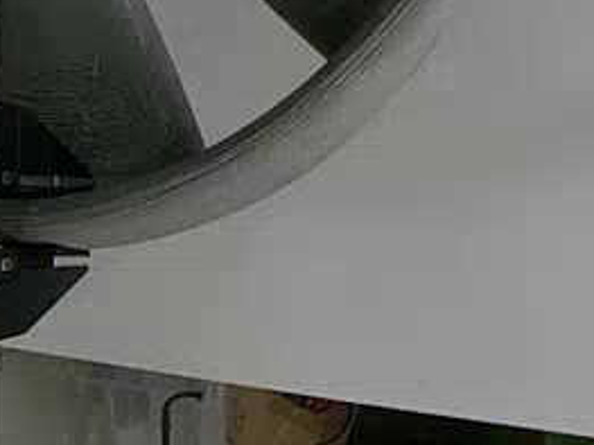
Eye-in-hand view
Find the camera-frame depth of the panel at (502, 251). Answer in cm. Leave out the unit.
38.1
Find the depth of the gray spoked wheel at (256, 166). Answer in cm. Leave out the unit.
12.1
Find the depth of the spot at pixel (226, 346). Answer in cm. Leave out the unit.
44.0
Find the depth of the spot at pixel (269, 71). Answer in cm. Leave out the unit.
43.0
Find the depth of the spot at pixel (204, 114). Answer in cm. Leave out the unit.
44.8
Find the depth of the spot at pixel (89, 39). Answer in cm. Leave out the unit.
15.0
